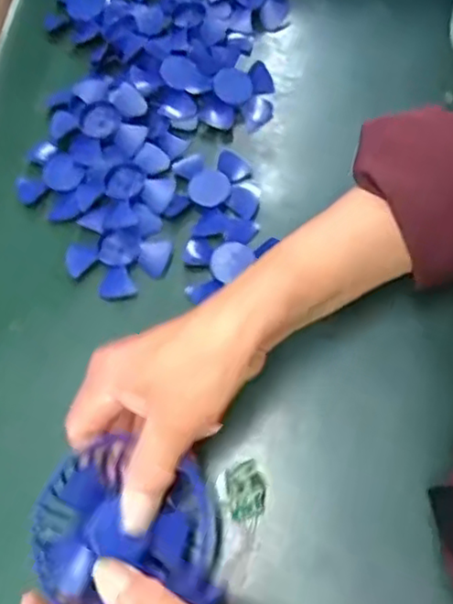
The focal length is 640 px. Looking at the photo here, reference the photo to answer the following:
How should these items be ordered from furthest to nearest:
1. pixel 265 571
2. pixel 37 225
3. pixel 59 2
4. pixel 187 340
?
pixel 59 2, pixel 37 225, pixel 265 571, pixel 187 340

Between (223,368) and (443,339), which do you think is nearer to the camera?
(223,368)

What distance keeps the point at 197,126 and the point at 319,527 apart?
0.985ft

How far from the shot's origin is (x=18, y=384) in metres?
0.46

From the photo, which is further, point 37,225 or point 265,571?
point 37,225

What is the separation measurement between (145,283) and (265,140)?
14.9 cm

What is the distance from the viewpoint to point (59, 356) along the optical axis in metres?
0.46

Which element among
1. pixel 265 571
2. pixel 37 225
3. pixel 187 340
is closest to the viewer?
pixel 187 340

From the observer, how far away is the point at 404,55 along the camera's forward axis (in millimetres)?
547

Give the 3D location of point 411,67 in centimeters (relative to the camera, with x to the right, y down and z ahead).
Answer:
(16.6, -21.1, 53.8)

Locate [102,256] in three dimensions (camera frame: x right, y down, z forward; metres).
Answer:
(-0.089, -0.035, 0.460)

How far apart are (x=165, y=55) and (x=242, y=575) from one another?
0.38 meters

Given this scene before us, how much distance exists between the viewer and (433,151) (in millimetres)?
378

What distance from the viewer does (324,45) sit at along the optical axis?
21.13 inches

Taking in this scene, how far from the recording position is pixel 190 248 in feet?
1.51

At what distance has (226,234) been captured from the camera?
0.46 metres

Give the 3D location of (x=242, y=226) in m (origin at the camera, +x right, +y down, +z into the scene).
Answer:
(0.012, -0.057, 0.465)

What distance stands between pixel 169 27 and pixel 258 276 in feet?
0.93

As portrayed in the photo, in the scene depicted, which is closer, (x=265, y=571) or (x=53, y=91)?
(x=265, y=571)

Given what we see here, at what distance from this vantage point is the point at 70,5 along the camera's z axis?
0.54 meters

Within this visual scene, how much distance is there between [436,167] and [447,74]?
179 millimetres

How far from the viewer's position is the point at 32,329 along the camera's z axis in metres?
0.47

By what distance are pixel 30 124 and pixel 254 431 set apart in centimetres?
30.5
